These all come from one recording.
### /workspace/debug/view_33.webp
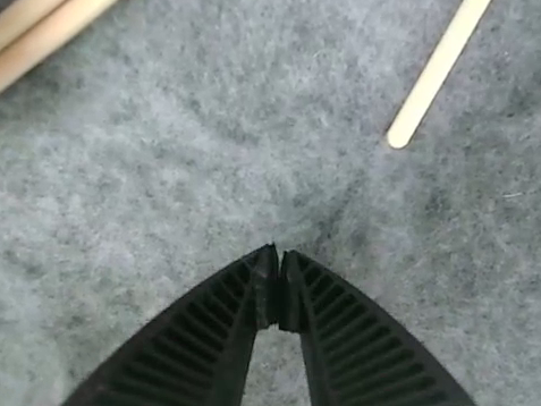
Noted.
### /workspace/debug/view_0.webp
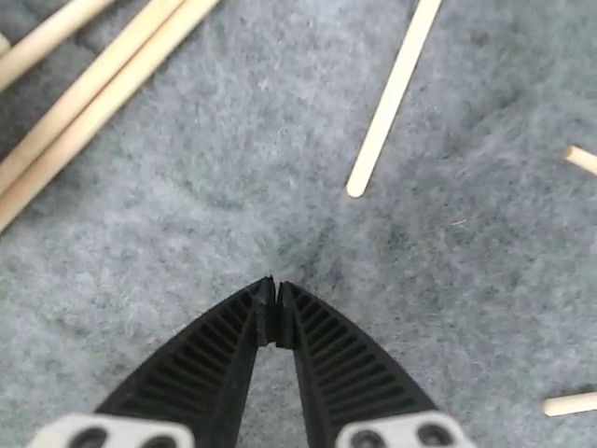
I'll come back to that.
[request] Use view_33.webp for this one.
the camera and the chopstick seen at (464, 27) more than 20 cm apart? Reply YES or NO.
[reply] NO.
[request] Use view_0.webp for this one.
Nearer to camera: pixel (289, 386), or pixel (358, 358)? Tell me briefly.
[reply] Depth-wise, of pixel (289, 386) and pixel (358, 358), the nearer is pixel (358, 358).
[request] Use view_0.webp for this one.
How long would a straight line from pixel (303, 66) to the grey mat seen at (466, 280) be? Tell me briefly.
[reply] Measured point to point, pixel (303, 66) and the grey mat seen at (466, 280) are 8.6 cm apart.
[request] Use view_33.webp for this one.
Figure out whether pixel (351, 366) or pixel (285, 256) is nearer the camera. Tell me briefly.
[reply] Weighing pixel (285, 256) against pixel (351, 366) for camera distance, the nearer is pixel (351, 366).
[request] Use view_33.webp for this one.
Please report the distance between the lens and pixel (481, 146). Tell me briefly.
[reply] The camera sees pixel (481, 146) at a depth of 12.8 cm.
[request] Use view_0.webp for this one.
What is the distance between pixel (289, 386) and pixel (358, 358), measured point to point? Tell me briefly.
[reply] A straight line from pixel (289, 386) to pixel (358, 358) would be 5.4 cm long.
